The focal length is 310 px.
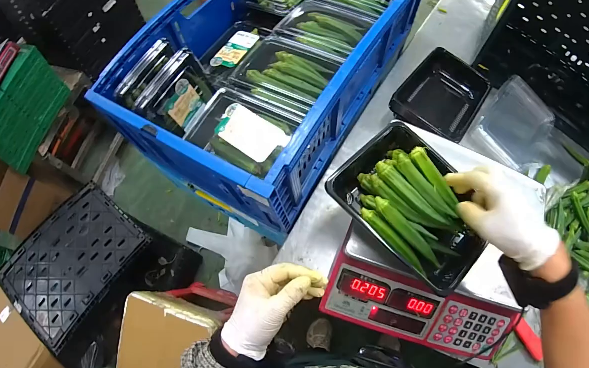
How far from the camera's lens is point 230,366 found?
0.285 m

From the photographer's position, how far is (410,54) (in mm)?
625

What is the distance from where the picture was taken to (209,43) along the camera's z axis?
631mm

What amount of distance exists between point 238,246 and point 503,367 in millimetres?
1111

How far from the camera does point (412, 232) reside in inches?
13.30

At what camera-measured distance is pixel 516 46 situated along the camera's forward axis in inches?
24.89

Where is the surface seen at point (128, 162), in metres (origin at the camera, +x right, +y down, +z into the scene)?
(-0.925, -0.136, 1.519)

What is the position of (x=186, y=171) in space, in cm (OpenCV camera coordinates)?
(-20.3, -2.6, 55.1)

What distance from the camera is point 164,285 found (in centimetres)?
115.0

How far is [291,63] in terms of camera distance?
53.3 centimetres

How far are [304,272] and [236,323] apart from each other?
9.3cm

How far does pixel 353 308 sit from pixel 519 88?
59.4cm

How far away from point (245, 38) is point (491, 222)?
607 millimetres

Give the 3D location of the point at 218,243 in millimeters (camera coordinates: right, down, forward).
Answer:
(-347, 254, 1329)

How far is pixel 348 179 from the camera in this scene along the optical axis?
404mm

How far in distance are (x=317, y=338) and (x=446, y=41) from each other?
113.6cm

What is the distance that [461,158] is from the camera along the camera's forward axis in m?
0.412
